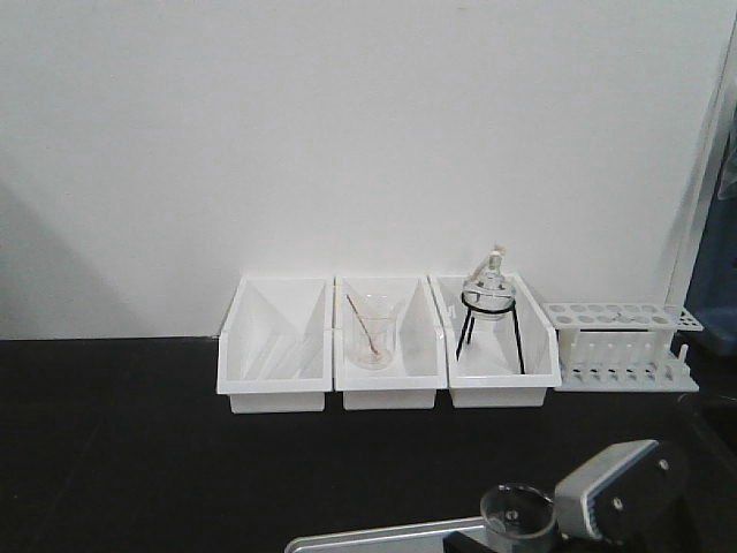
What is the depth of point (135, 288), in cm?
95.7
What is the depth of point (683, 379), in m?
0.872
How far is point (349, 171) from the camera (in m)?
0.884
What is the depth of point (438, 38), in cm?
81.1
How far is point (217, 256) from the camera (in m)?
0.928
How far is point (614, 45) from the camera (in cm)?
82.6
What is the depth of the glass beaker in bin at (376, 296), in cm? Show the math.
Actual size ≈ 9.1 cm
Edges: (349, 295), (402, 298)
Size in the image = √((402 − 349)² + (298 − 295)²) = 53 px
Focal length ≈ 570 px
Depth = focal length × actual size / size in the image = 570 × 9.1 / 53 = 97.9 cm
